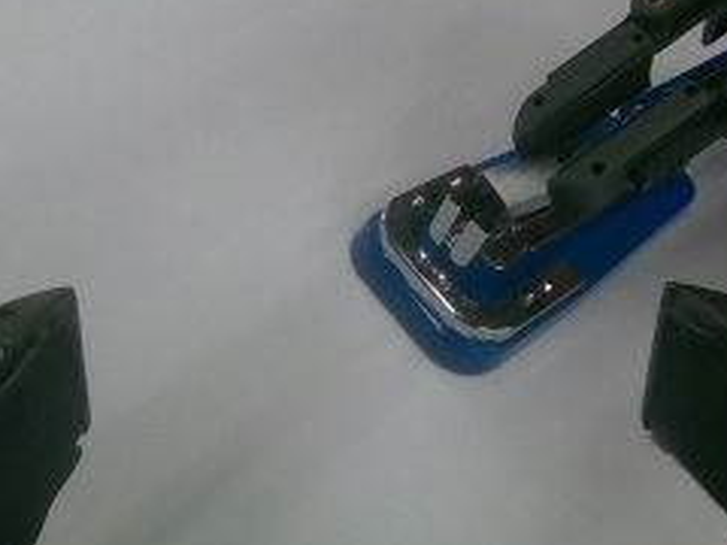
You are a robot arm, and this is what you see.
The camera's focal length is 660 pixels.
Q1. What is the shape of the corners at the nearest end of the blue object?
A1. Smoothly rounded

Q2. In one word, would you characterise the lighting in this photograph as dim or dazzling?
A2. Dim

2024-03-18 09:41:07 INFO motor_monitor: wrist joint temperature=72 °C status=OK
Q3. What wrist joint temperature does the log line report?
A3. 72 °C

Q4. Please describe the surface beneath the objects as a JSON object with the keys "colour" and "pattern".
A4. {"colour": "light grey", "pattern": "plain"}

Q5. Estimate how far from the lens the spot near <477, 301> is. A rough figure will do.
A5. around 0.18 metres

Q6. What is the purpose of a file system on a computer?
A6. A file system organises how data is stored on and retrieved from a storage device.

Q7. For pixel <262, 116> and pixel <552, 540>, whose distance to the camera is larger?
A7. pixel <262, 116>

